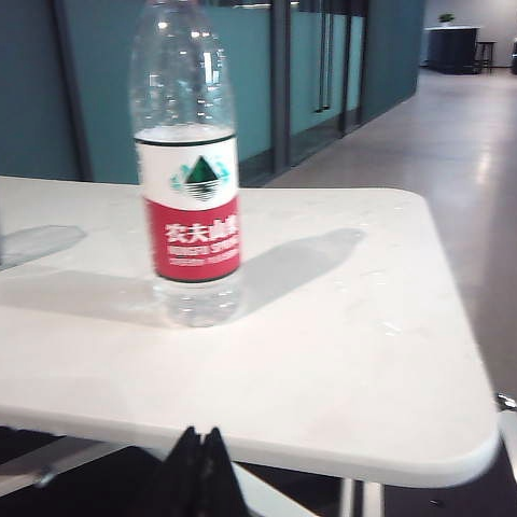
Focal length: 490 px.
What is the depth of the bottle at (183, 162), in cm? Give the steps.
Real size ~ 6.0 cm
Edges: (139, 166), (236, 158)
Size in pixels = sqrt((236 - 139)**2 + (166 - 158)**2) = 97 px
Distance from the camera = focal length * real size / size in pixels = 490 * 6.0 / 97 = 30.3 cm
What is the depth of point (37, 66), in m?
1.753
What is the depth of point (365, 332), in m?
0.328
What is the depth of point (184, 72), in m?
0.275
